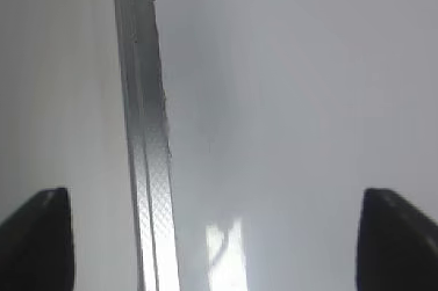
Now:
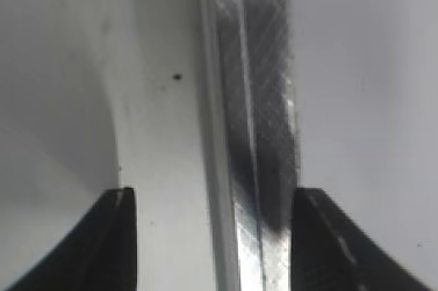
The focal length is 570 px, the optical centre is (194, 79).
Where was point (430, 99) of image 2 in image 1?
out of view
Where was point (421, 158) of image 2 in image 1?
out of view
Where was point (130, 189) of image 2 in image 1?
on the gripper
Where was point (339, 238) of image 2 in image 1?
on the gripper
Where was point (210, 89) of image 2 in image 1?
out of view
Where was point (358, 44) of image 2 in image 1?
out of view
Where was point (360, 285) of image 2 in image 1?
on the gripper
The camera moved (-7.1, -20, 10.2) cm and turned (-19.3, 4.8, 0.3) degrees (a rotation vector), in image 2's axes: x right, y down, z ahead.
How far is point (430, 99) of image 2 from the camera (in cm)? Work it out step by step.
In image 1: out of view, so can't triangulate
Estimated depth ≈ 13.9 cm
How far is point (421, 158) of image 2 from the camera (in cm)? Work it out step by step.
In image 1: out of view, so can't triangulate
Estimated depth ≈ 14.4 cm
